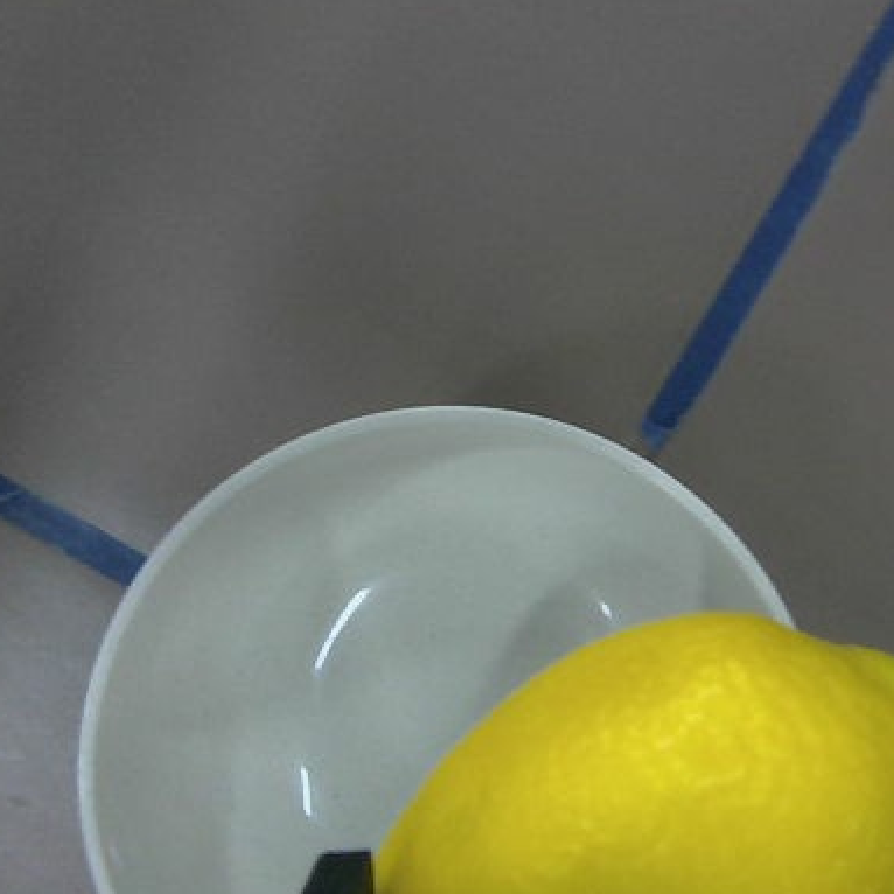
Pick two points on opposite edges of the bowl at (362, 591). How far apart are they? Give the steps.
Physical span ≈ 13.5 cm
Edge pixels: (85, 833), (641, 459)
Apparent span = √((641 - 85)² + (833 - 459)²) = 670 px
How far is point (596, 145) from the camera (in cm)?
28.7
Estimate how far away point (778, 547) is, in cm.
29.2
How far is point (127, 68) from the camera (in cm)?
28.3
